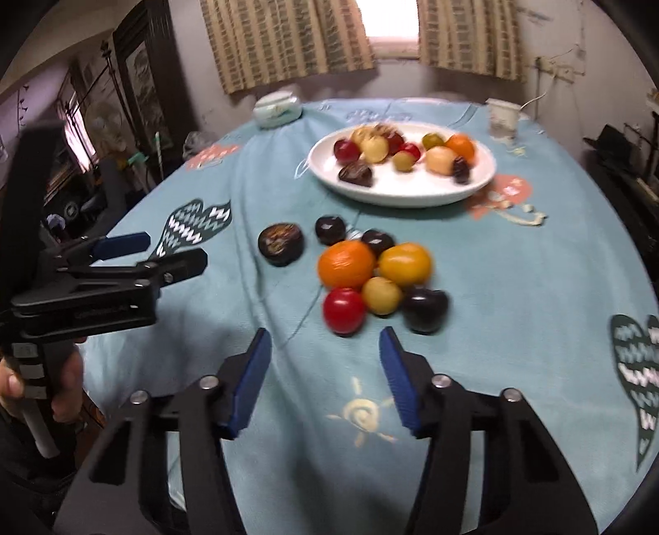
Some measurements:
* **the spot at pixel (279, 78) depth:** 102.6 centimetres.
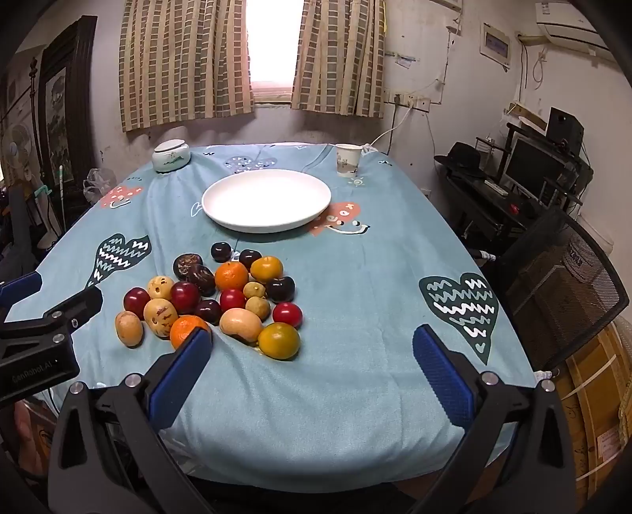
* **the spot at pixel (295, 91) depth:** 97.9 centimetres.
